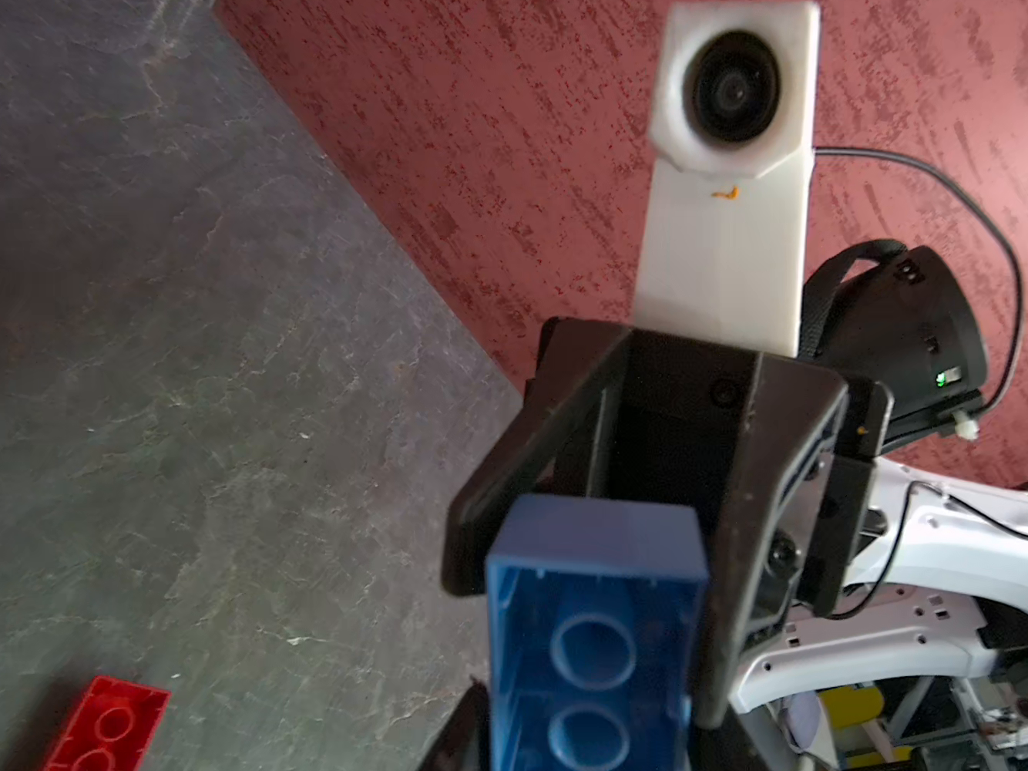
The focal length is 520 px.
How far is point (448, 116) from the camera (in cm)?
58.4
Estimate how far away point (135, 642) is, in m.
0.266
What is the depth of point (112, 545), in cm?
27.5
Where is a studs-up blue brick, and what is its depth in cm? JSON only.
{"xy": [594, 570], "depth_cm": 7.2}
